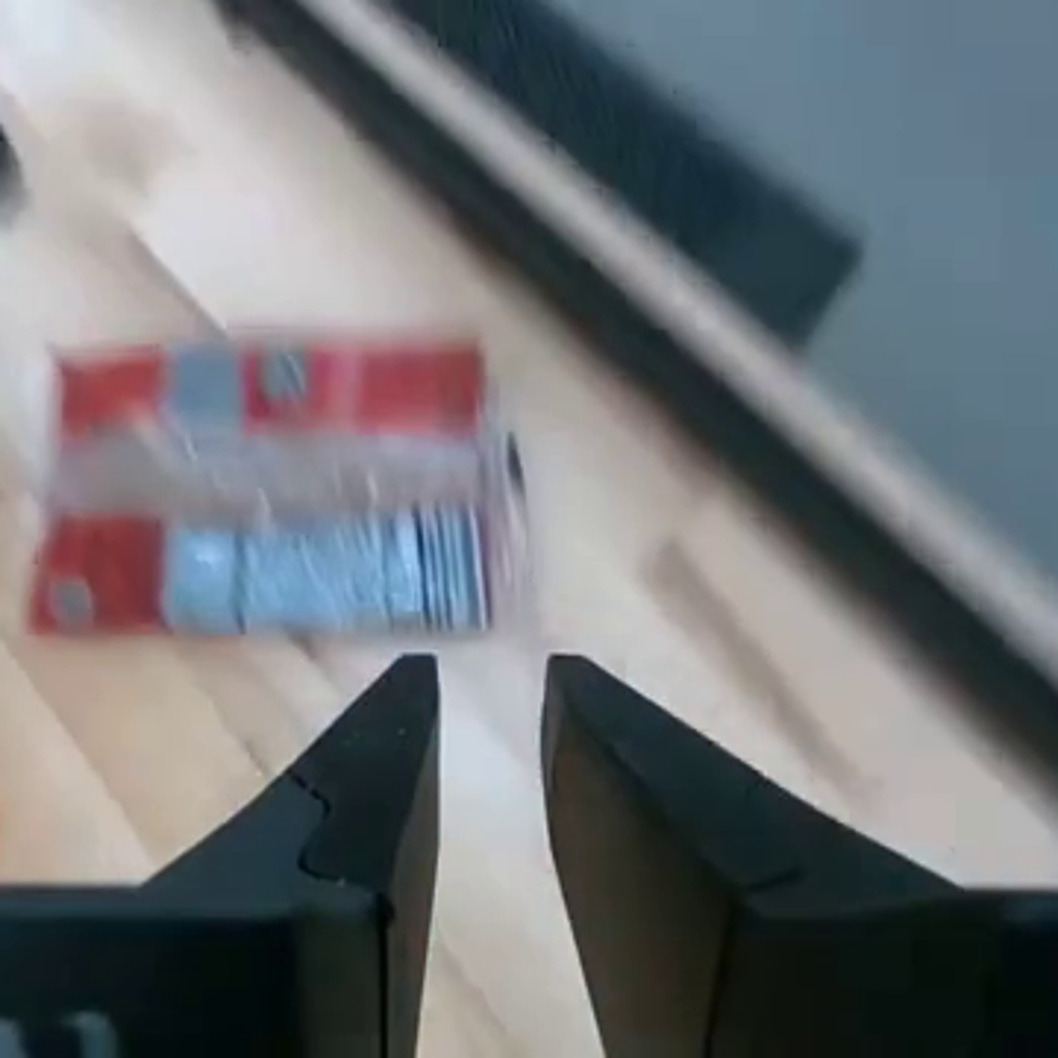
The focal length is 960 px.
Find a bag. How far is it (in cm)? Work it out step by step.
Position in the image: (271, 483)
Edge pixels: (52, 484), (522, 487)
Size in pixels = √((522 − 52)² + (487 − 484)²) = 470 px
Real size ≈ 17.0 cm
Depth = focal length × real size / size in pixels = 960 × 17.0 / 470 = 34.7 cm
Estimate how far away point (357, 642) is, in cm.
32.4
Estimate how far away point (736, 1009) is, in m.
0.06
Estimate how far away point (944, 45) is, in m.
1.46
